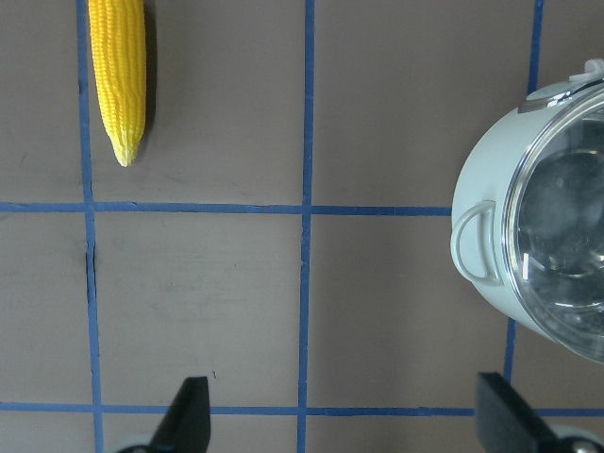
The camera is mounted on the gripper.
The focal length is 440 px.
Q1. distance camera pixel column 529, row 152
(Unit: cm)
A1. ~35.0 cm

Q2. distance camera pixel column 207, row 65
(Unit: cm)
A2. ~46.4 cm

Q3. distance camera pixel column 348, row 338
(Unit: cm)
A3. ~50.2 cm

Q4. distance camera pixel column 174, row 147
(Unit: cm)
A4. ~47.5 cm

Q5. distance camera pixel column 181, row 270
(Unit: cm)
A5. ~49.0 cm

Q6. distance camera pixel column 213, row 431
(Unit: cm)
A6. ~51.5 cm

